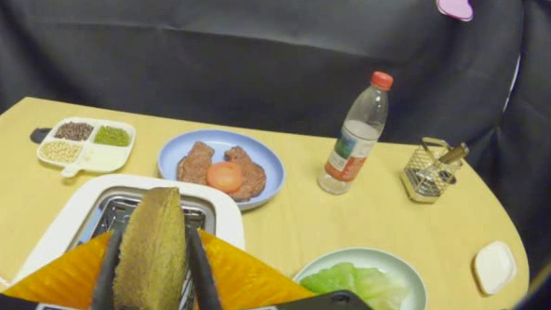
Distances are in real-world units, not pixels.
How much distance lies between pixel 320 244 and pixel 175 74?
0.546 metres

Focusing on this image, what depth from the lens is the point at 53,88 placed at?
61.0 cm

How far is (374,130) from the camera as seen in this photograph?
1.497ft

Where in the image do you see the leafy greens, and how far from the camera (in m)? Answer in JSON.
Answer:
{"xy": [360, 285], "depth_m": 0.324}

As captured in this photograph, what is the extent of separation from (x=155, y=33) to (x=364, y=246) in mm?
660

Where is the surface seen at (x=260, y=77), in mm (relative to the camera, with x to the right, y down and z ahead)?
(-33, -215, 719)

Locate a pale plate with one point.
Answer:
(410, 284)

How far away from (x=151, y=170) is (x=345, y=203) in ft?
1.098

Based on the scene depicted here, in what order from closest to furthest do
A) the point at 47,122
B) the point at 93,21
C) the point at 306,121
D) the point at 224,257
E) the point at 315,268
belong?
the point at 224,257
the point at 315,268
the point at 47,122
the point at 93,21
the point at 306,121

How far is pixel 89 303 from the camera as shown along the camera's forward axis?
0.229 ft

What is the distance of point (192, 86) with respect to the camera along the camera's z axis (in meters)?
0.697

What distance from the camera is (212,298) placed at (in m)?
0.088

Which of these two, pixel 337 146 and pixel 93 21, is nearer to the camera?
pixel 337 146

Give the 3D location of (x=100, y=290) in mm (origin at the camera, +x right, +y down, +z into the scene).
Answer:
(-50, 55, 77)

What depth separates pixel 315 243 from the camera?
1.365 feet

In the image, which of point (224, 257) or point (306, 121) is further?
point (306, 121)

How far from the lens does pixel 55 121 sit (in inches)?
19.10

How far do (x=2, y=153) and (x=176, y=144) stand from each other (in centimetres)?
31.9

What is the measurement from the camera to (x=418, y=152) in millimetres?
571

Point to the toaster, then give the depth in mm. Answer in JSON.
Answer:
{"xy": [81, 218], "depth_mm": 156}
